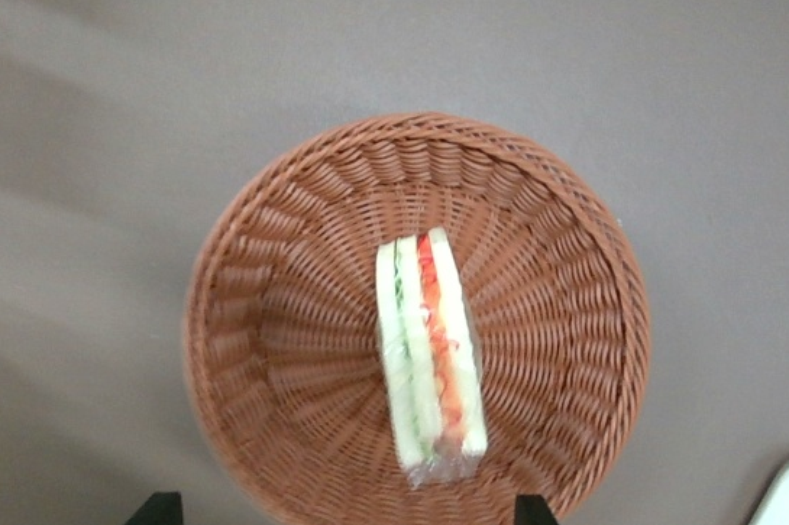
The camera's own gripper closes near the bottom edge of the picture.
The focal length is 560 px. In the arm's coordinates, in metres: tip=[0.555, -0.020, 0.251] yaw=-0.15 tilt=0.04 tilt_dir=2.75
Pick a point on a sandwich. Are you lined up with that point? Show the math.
Sandwich: pixel (427, 359)
Where the gripper would land: (382, 375)
Offset right in the image ≈ 0.025 m
Offset up in the image ≈ 0.010 m
Image right, in the arm's axes = (cos(yaw), sin(yaw)) = (cos(-0.15), sin(-0.15)) = (0.989, -0.149)
Image up, in the arm's axes = (-sin(yaw), cos(yaw)) = (0.149, 0.989)
Move = offset right · image right + offset up · image up = 0.025 · (0.989, -0.149) + 0.010 · (0.149, 0.989) = (0.026, 0.006) m
Target = tip + move = (0.555, -0.020) + (0.026, 0.006) = (0.581, -0.014) m
Length of the move = √(0.026² + 0.006²) = 0.027 m
Lined up (within 0.02 m)? 0.027 ≥ 0.02, so no
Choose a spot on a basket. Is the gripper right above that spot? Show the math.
Basket: pixel (261, 259)
Where the gripper would land: (382, 375)
Offset right in the image ≈ -0.085 m
Offset up in the image ≈ 0.062 m
Image right, in the arm's axes = (cos(yaw), sin(yaw)) = (cos(-0.15), sin(-0.15)) = (0.989, -0.149)
Image up, in the arm's axes = (-sin(yaw), cos(yaw)) = (0.149, 0.989)
Move = offset right · image right + offset up · image up = -0.085 · (0.989, -0.149) + 0.062 · (0.149, 0.989) = (-0.075, 0.074) m
Target = tip + move = (0.555, -0.020) + (-0.075, 0.074) = (0.480, 0.054) m
Length of the move = √((-0.075)² + 0.074²) = 0.105 m
Lined up (within 0.02 m)? 0.105 ≥ 0.02, so no
